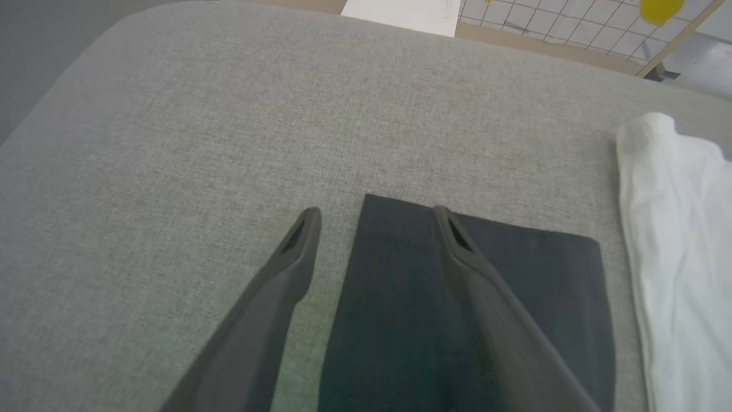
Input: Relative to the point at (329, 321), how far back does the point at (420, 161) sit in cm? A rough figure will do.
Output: By about 3 centimetres.
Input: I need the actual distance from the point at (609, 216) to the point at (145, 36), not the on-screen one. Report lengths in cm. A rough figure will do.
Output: It's about 30 centimetres.
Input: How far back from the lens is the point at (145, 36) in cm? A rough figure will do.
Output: Its depth is about 19 centimetres.
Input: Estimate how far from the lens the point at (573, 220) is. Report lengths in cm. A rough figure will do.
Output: It's about 13 centimetres away.
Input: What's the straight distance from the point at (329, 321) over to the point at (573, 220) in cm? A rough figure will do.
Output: It comes to 12 centimetres.
